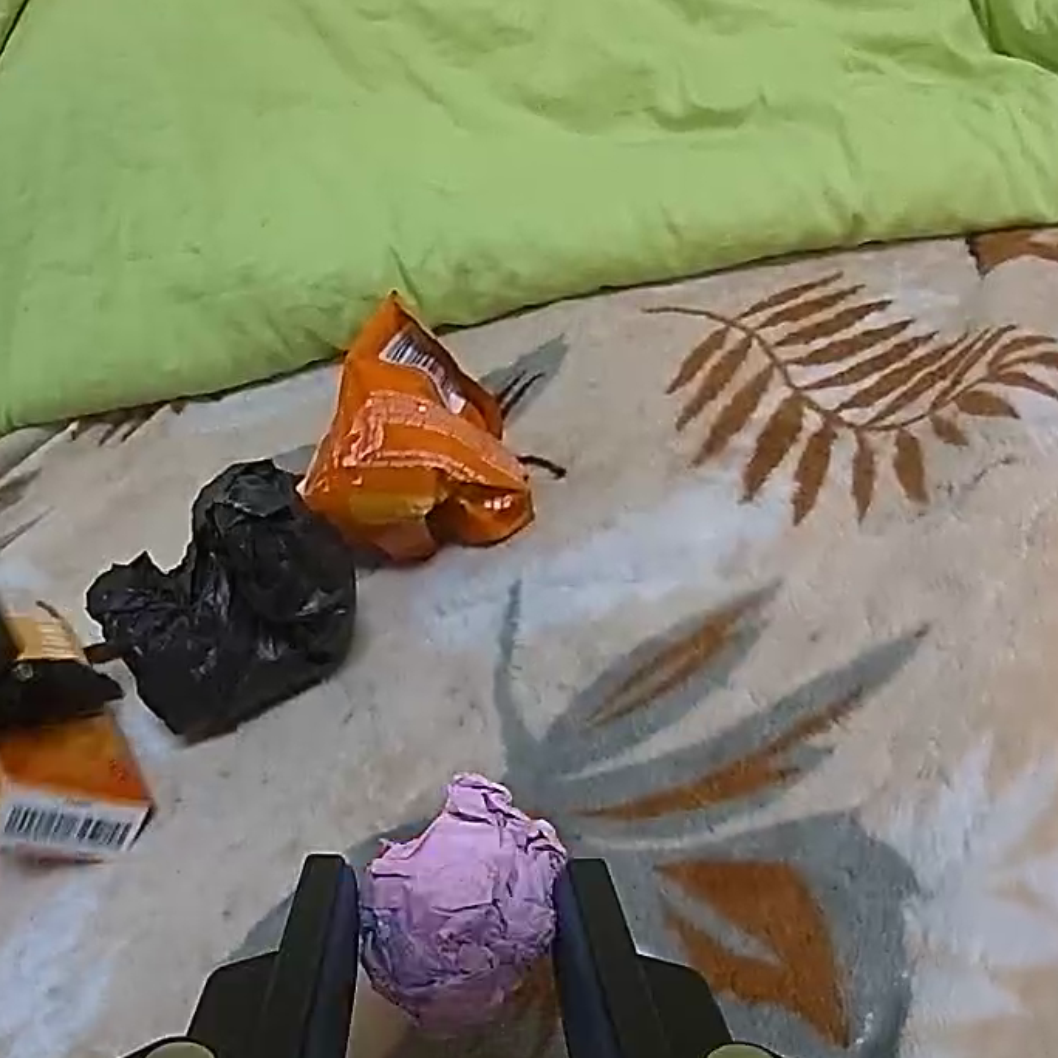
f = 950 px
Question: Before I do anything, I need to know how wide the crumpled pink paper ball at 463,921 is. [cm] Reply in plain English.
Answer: From the image, the width of the crumpled pink paper ball at 463,921 is estimated at 3.3 cm.

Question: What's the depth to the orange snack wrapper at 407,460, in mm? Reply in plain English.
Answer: The orange snack wrapper at 407,460 has a depth from the camera of 262 mm.

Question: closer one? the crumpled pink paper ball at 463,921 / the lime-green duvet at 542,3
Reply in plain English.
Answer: Of the crumpled pink paper ball at 463,921 and the lime-green duvet at 542,3, the shallower in depth is the crumpled pink paper ball.

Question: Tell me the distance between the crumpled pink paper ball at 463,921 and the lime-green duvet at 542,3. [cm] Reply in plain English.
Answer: A straight line from the crumpled pink paper ball at 463,921 to the lime-green duvet at 542,3 would be 45.3 cm long.

